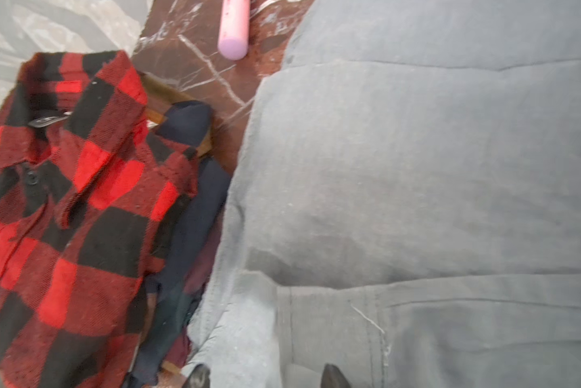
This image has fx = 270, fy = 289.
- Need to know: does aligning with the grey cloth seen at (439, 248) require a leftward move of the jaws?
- nope
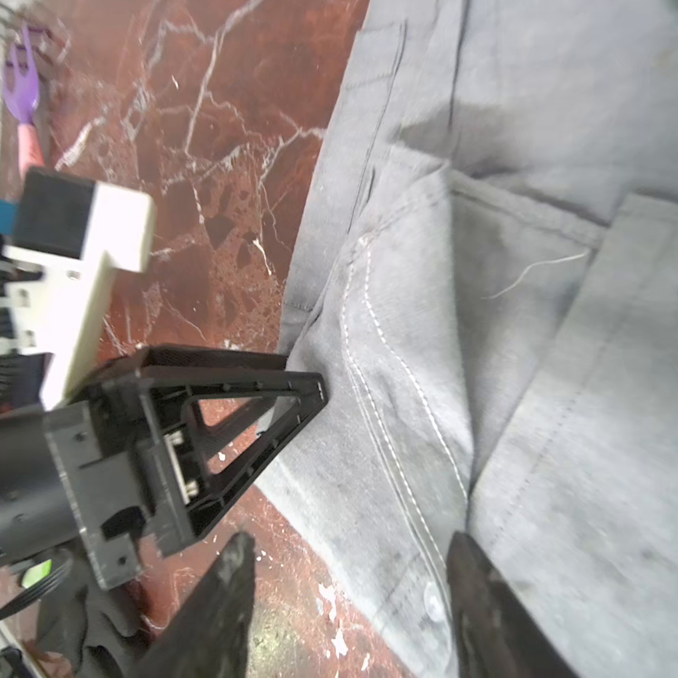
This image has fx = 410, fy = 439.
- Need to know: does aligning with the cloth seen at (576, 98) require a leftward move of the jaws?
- nope
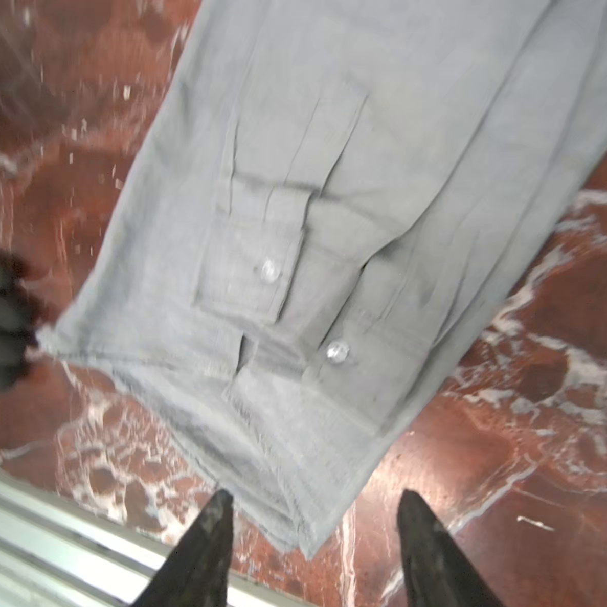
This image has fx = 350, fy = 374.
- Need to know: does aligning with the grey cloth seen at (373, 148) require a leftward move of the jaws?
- nope
